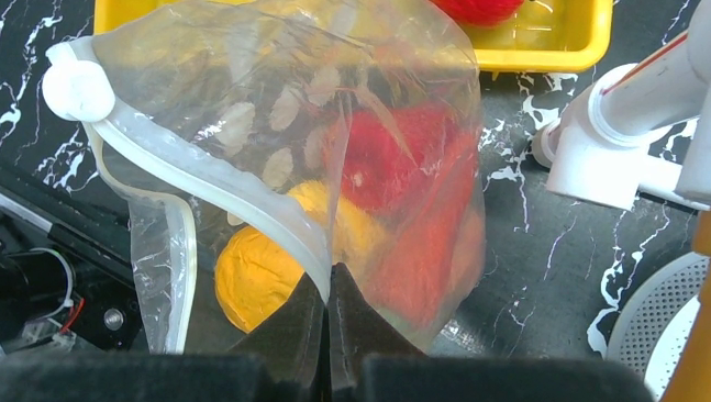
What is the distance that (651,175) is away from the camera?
0.339m

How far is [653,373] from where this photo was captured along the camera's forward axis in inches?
11.69

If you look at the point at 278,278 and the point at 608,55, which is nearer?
the point at 278,278

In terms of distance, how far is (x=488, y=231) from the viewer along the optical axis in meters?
0.379

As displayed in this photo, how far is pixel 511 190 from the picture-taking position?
0.375 m

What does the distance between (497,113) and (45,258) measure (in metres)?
0.404

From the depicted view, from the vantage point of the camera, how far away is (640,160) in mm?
212

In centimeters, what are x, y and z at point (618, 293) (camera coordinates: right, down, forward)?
(19.6, 7.0, 36.2)

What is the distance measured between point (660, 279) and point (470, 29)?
0.765 ft

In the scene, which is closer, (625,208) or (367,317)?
(367,317)

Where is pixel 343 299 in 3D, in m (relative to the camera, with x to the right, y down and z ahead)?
(-0.003, 0.023, 0.109)

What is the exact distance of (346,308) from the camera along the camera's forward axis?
103 mm

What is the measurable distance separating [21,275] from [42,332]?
10.4 centimetres

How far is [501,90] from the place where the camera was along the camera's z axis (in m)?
0.375

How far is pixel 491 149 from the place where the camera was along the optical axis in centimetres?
37.7

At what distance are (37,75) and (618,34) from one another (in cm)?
50.9
